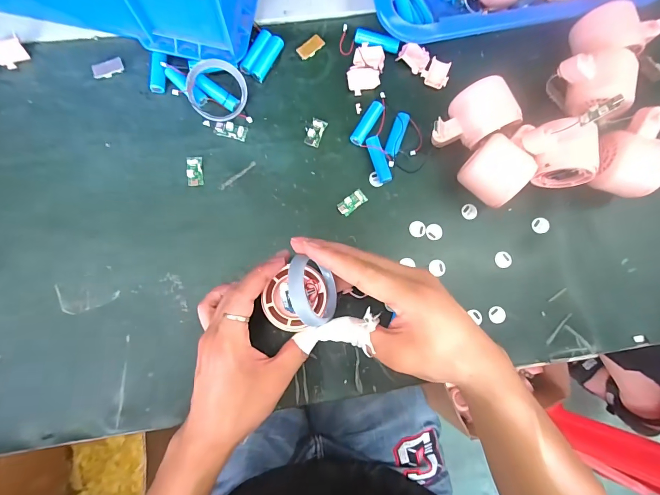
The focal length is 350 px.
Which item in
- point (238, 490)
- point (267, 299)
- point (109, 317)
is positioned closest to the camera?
point (267, 299)

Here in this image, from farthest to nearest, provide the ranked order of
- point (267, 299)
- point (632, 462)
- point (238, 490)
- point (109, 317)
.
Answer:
point (632, 462) → point (238, 490) → point (109, 317) → point (267, 299)

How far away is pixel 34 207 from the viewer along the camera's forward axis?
338 mm

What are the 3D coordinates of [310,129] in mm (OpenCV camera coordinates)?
(-21, -124, 372)

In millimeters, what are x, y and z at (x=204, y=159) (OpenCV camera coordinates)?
(-128, -91, 362)

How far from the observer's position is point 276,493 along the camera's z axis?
0.375 metres

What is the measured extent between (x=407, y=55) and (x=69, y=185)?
37.1 cm

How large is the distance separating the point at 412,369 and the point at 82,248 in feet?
1.058

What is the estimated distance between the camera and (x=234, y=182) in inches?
14.16

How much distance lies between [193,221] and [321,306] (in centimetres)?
15.8

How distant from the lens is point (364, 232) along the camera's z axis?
36.3 centimetres

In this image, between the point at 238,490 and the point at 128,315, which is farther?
the point at 238,490

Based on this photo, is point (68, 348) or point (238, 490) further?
point (238, 490)

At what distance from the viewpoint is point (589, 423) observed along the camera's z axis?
2.524 feet

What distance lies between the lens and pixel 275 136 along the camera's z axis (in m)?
0.369

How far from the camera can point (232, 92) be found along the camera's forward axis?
0.361m

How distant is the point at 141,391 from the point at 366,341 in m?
0.220

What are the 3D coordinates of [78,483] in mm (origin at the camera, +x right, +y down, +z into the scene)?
(-573, 536, 804)

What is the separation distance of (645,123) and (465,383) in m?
0.303

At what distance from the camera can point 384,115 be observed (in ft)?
1.229

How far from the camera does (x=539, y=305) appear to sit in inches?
14.06

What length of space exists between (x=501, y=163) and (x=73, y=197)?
0.412 m

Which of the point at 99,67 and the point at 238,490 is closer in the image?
the point at 99,67
